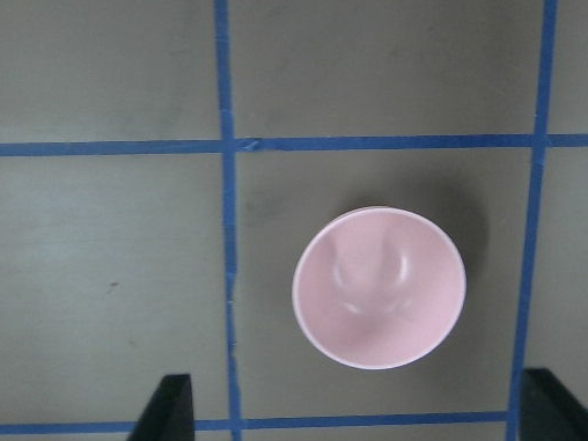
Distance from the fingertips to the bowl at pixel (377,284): 273 mm.
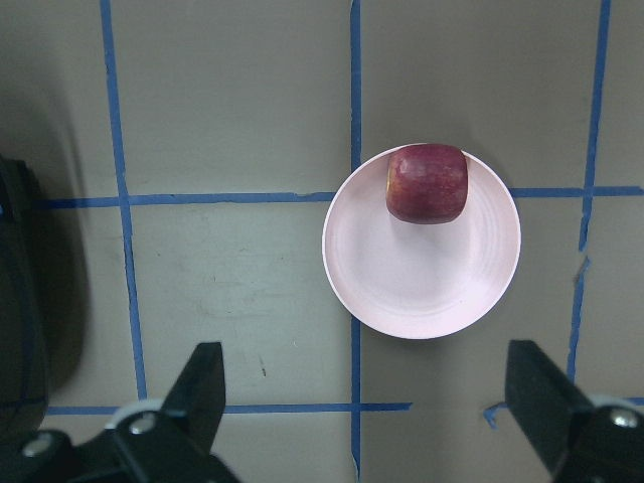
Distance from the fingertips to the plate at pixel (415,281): 350 mm.
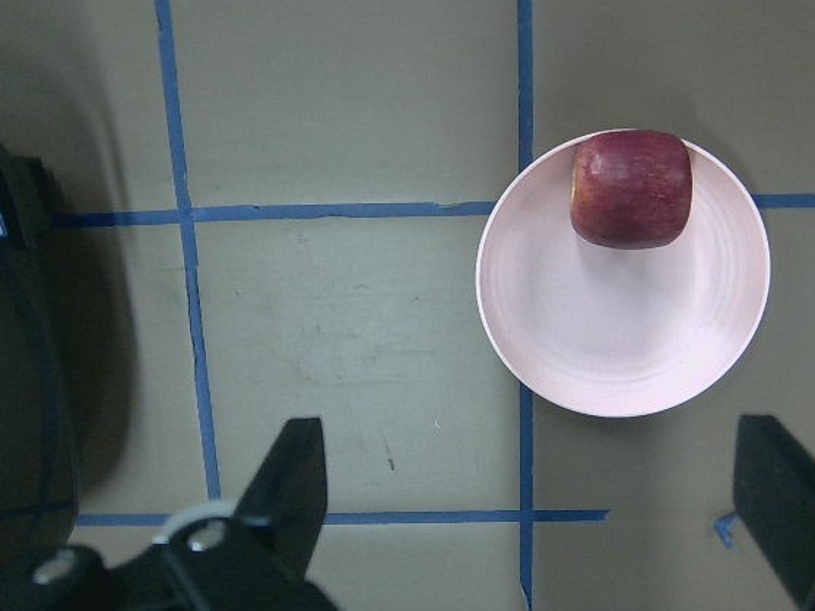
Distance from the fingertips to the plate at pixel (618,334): 346 mm.
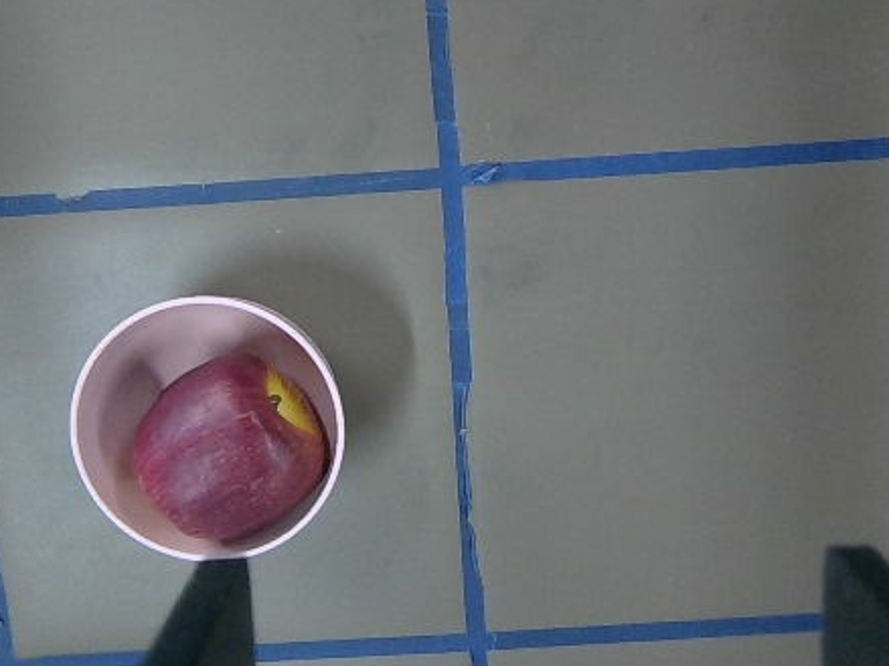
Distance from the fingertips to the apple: 262 mm.
